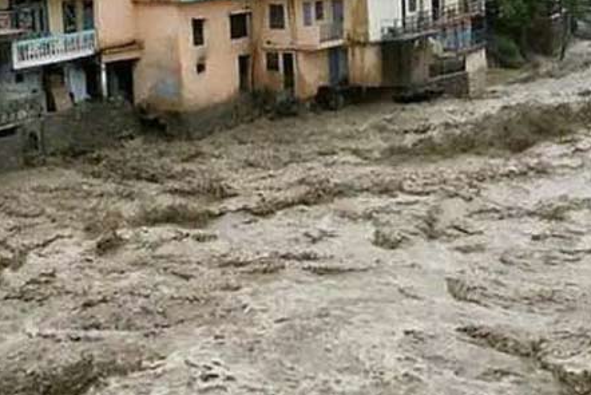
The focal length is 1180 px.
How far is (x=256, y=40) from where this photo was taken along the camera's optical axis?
34548mm

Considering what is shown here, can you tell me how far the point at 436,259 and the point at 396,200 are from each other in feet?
13.1

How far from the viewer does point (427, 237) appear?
21.5 m

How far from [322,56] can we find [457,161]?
843 cm

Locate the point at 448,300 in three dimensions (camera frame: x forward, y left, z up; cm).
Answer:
(1806, -232, -156)

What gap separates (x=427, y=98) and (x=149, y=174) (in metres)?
12.0

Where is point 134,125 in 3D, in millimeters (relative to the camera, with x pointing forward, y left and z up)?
(31035, 4274, 1914)

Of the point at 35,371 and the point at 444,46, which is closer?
the point at 35,371

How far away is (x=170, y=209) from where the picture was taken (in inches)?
922

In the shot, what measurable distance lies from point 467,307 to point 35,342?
6364 millimetres

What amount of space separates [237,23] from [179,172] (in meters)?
8.15

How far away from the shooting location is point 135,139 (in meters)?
30.5

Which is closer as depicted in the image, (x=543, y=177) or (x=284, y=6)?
(x=543, y=177)

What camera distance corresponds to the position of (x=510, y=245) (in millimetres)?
20956

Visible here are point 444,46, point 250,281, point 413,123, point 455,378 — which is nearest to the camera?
point 455,378

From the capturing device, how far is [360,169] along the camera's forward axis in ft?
88.9

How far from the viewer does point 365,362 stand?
51.3 feet

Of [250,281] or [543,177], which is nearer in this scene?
[250,281]

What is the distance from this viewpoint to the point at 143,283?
19.1m

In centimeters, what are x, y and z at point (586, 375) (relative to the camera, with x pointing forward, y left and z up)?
(1513, -367, -224)

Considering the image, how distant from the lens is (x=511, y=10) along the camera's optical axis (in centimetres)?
4392

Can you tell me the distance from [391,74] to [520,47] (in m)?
12.0

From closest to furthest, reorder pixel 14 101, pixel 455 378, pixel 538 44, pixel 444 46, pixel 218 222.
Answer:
pixel 455 378 → pixel 218 222 → pixel 14 101 → pixel 444 46 → pixel 538 44
